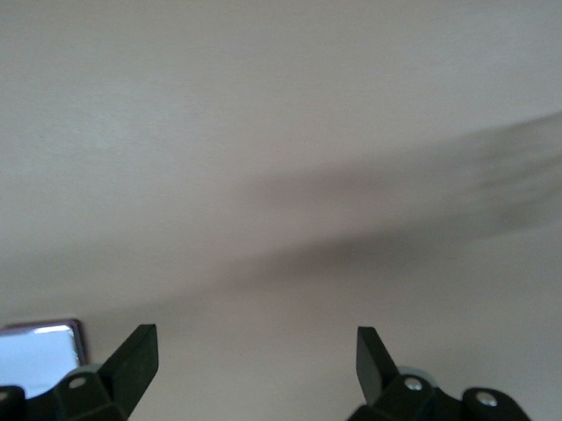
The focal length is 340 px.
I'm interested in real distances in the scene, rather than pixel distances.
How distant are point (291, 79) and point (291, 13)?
0.173 feet

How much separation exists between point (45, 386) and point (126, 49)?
0.318 metres

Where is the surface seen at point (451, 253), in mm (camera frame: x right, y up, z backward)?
(165, -41, -331)

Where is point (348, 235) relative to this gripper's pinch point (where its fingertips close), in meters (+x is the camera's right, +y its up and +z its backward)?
(0.072, 0.037, -0.159)

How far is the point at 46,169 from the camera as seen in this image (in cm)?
29.9

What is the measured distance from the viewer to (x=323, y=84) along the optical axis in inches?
11.62

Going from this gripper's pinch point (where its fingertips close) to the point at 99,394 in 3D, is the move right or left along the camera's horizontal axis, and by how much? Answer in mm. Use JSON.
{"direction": "left", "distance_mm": 45}

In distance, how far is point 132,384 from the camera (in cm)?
12.4

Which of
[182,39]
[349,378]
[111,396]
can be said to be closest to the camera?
[111,396]

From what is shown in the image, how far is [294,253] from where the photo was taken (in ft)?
1.063

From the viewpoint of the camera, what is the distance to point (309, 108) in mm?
299

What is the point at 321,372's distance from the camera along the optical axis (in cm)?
35.0

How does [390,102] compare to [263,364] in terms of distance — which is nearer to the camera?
[390,102]

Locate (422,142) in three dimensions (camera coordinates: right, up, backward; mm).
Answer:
(127, 63, -308)

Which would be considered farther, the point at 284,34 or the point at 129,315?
the point at 129,315

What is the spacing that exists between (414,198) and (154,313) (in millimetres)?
272

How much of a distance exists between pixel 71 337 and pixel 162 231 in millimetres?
132

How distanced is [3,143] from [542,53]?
1.571ft

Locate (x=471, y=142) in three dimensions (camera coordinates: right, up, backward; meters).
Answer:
(0.173, 0.064, -0.310)

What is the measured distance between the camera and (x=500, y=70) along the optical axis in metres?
0.299

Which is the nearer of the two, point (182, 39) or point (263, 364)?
point (182, 39)

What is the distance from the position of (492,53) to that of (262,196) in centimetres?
23.9

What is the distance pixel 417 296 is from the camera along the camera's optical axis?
1.110 ft

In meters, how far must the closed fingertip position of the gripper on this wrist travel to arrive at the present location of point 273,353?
0.199

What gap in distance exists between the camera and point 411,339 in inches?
13.68

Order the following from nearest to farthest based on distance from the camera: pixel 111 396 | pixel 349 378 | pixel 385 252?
1. pixel 111 396
2. pixel 385 252
3. pixel 349 378

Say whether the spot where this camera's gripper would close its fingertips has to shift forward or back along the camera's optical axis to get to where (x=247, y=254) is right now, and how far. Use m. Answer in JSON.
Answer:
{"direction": "forward", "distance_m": 0.158}
